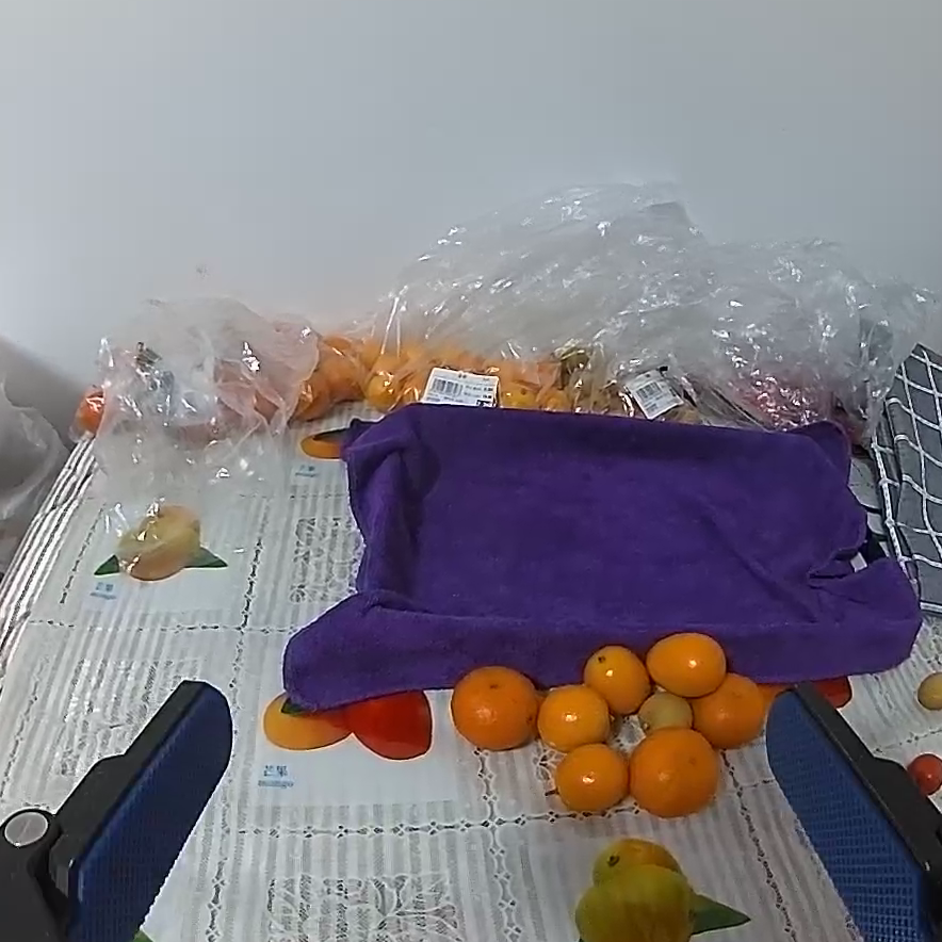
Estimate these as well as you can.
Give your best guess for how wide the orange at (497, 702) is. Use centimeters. My estimate is 4.1 cm.
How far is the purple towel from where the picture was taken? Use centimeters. Close to 41.9 cm.
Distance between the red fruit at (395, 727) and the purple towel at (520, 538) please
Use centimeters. About 15.7 cm, straight-line.
